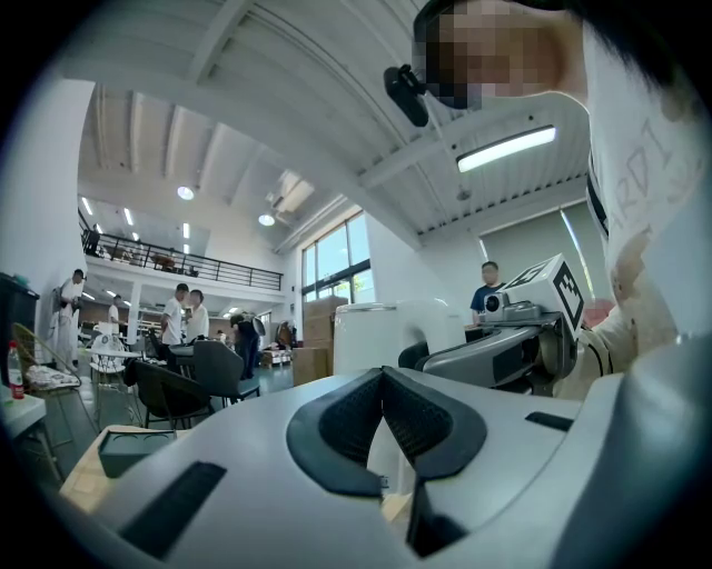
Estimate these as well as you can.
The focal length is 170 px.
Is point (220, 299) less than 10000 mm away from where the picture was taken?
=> Yes.
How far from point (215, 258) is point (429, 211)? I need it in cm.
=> Somewhere around 671.8 cm.
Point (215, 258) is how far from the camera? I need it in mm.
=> Estimated at 4847 mm.
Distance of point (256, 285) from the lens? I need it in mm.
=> That's 5723 mm.
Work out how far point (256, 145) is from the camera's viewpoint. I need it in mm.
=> About 3348 mm.
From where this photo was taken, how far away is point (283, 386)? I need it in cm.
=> 250.4 cm.
